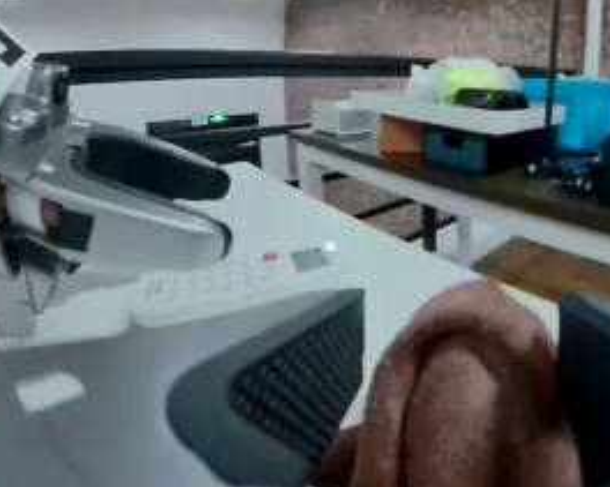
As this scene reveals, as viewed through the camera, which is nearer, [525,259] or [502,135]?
[502,135]

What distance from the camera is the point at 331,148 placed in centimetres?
79.0

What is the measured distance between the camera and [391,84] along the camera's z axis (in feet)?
12.086

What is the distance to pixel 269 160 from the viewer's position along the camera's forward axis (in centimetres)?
691.9

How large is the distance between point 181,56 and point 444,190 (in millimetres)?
777

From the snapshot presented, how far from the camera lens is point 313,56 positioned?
997 millimetres

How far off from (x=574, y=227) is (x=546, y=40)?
8.365 feet

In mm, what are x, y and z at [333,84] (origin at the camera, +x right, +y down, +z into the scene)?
(310, -2266, 4802)

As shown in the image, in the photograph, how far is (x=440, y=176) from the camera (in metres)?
0.505

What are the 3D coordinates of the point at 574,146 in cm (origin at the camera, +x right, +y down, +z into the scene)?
(51.7, -16.6, 52.7)

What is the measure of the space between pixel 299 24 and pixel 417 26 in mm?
3155

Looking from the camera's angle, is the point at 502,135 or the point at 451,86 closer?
the point at 502,135

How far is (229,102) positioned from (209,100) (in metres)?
0.362

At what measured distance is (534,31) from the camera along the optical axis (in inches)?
75.18

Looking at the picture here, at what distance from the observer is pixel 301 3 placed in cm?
525.9

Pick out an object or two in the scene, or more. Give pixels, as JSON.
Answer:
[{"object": "cloth", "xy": [454, 476]}]

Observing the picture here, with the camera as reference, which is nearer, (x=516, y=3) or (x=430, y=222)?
(x=430, y=222)

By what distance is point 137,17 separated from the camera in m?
4.871
